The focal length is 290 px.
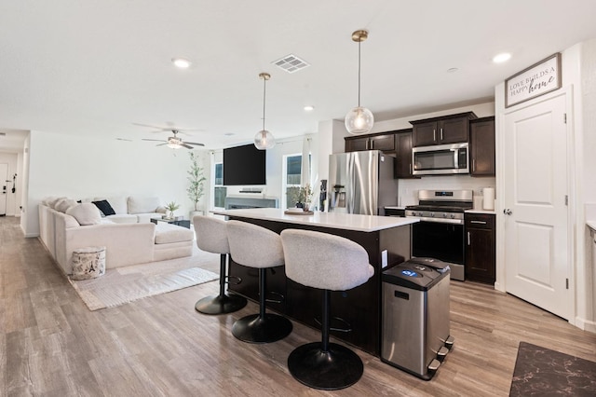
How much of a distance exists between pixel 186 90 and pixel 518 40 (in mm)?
3713

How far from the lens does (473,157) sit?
396 centimetres

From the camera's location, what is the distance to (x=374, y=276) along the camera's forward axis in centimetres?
208

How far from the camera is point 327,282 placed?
1.78 metres

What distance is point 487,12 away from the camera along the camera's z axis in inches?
84.5

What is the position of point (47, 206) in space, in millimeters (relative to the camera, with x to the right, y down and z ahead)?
(-4972, 157, 5680)

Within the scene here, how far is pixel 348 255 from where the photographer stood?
1.73 metres

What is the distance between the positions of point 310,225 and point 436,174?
2.71m

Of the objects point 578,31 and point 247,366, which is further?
point 578,31

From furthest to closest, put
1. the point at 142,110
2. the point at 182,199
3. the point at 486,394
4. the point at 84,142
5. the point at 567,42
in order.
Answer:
the point at 182,199 > the point at 84,142 > the point at 142,110 > the point at 567,42 > the point at 486,394

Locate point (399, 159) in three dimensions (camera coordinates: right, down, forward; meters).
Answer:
(1.67, -0.64, 4.75)

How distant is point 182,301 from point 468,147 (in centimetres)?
412

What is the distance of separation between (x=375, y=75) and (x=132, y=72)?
9.16 ft

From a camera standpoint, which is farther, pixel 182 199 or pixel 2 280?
pixel 182 199

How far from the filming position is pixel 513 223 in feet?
10.9

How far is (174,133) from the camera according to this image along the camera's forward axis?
20.9 feet

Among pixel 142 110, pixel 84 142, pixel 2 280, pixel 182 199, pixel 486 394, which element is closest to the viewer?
pixel 486 394

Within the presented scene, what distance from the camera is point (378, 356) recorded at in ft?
6.81

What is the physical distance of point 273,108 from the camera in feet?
15.2

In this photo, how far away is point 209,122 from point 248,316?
4.16 meters

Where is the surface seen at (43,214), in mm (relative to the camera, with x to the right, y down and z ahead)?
(-5088, 326, 5727)

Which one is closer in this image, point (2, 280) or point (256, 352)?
point (256, 352)

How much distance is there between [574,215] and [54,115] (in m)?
7.50
